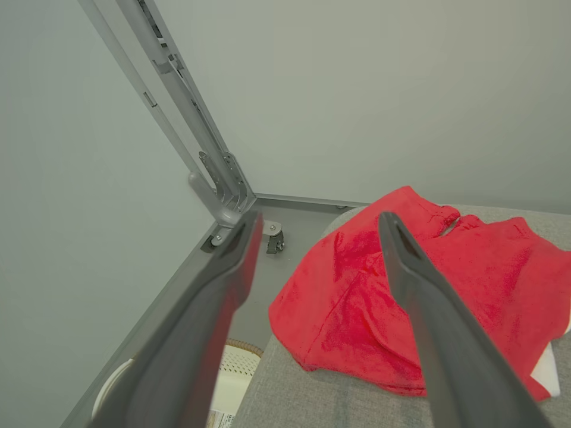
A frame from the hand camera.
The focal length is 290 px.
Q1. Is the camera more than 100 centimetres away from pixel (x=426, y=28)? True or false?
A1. false

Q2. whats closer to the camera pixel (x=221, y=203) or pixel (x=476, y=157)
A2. It looks like pixel (x=476, y=157) is nearer.

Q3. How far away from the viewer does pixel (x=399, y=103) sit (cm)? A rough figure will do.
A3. Somewhere near 53 centimetres.

